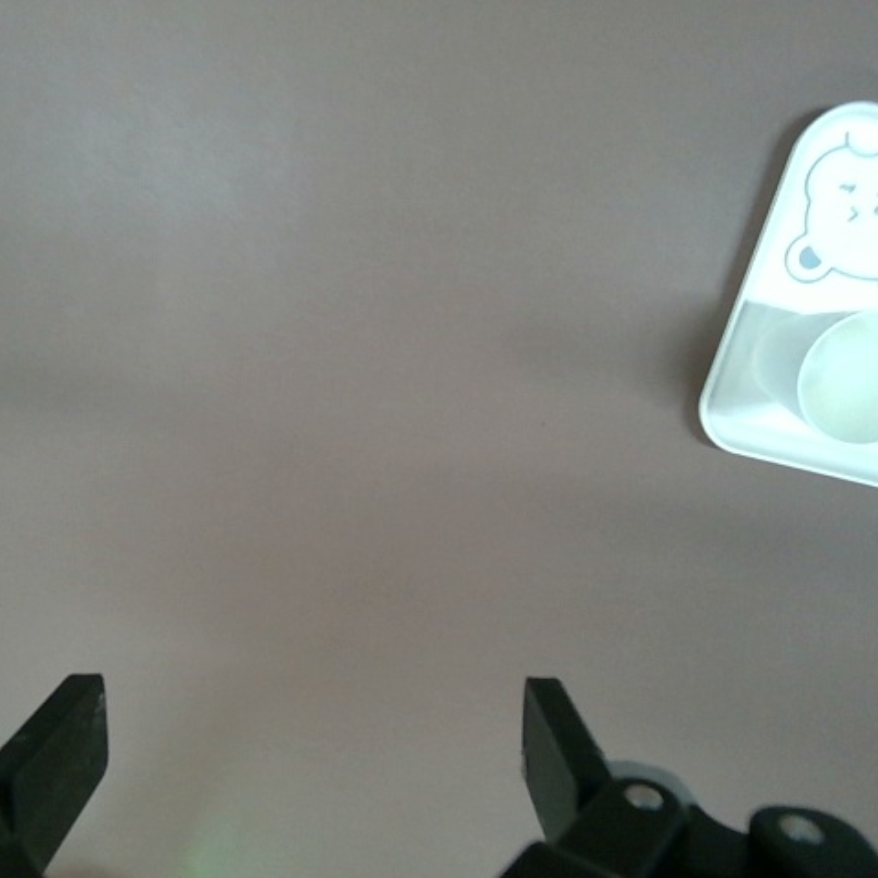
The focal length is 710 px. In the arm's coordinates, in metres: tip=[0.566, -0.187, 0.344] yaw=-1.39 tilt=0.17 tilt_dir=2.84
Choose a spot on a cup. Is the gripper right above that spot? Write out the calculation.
Cup: at (855, 375)
Going straight down, the gripper lands at: (382, 419)
Error right in the image: about 0.280 m
Error up in the image: about 0.038 m
Image right, in the arm's axes = (cos(yaw), sin(yaw)) = (cos(-1.39), sin(-1.39)) = (0.180, -0.984)
Image up, in the arm's axes = (-sin(yaw), cos(yaw)) = (0.984, 0.180)
Move = error right * image right + error up * image up = 0.280 * (0.180, -0.984) + 0.038 * (0.984, 0.180) = (0.088, -0.269) m
Goal = tip + move = (0.566, -0.187) + (0.088, -0.269) = (0.654, -0.456) m
Length of the move = sqrt(0.088^2 + (-0.269)^2) = 0.283 m
Lined up (within 0.02 m)? 0.283 >= 0.02, so no
